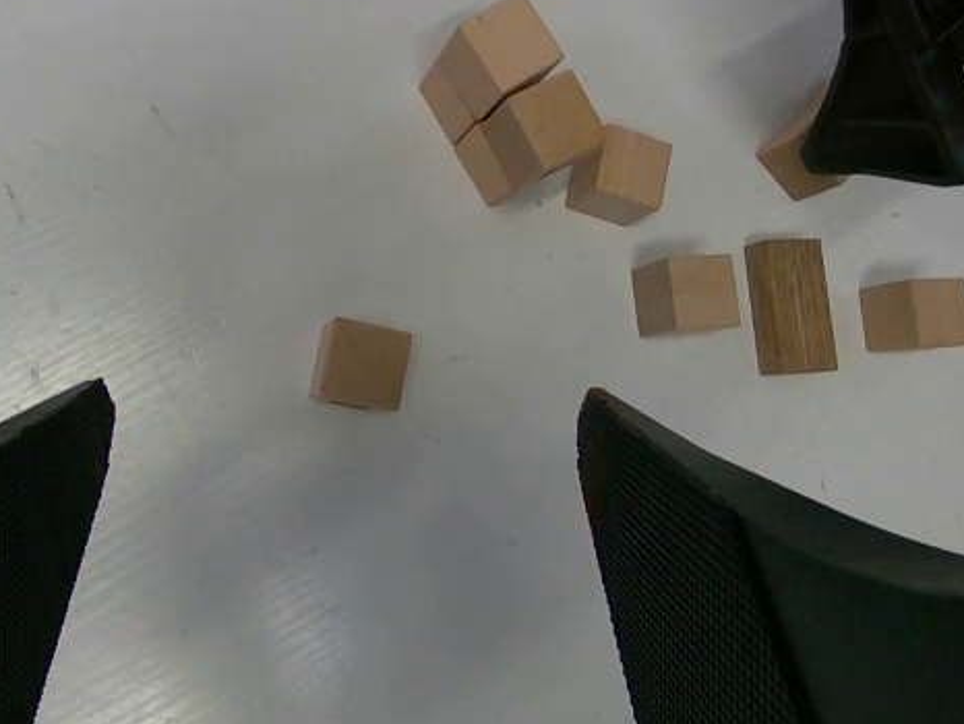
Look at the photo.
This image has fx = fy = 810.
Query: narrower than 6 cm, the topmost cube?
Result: Yes
